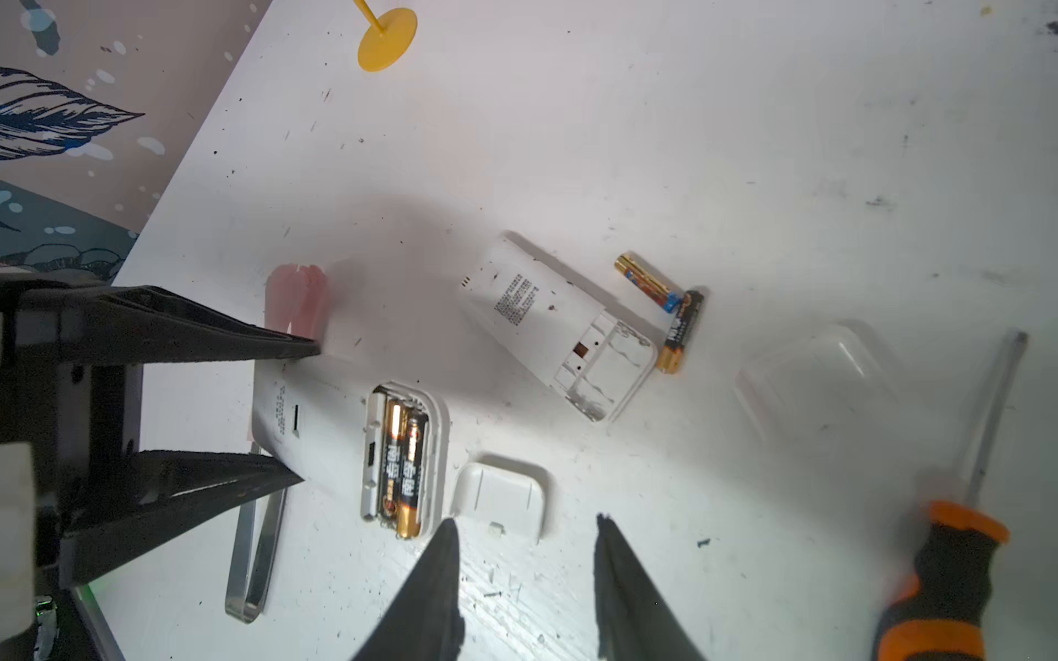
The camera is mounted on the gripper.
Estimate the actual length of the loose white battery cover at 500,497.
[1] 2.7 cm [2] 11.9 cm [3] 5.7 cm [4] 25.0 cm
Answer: [3] 5.7 cm
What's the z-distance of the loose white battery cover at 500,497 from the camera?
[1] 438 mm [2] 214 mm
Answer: [2] 214 mm
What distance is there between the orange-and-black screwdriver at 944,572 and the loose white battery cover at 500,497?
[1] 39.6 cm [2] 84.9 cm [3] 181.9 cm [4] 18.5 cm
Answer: [4] 18.5 cm
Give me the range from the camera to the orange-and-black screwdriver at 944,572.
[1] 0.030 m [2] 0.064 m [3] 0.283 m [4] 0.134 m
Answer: [4] 0.134 m
